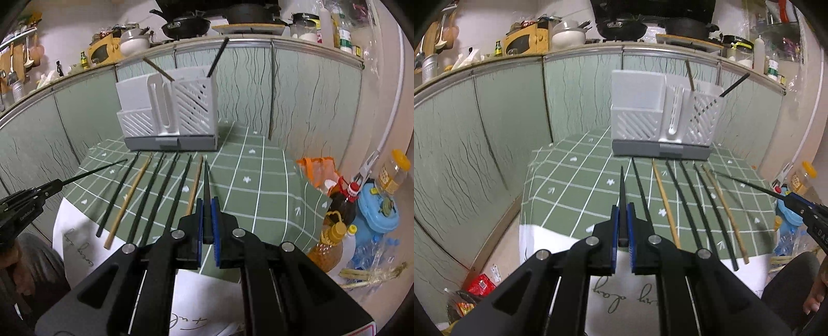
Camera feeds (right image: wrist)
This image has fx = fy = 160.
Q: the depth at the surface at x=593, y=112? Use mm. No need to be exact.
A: 790 millimetres
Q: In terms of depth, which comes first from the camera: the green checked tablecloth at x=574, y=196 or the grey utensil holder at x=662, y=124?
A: the green checked tablecloth
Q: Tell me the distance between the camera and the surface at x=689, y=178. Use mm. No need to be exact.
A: 296 millimetres
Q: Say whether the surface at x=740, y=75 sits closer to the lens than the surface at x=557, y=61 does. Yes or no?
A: yes
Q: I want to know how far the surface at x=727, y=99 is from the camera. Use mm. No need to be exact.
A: 569 millimetres
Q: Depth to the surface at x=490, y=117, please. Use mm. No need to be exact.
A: 460 millimetres
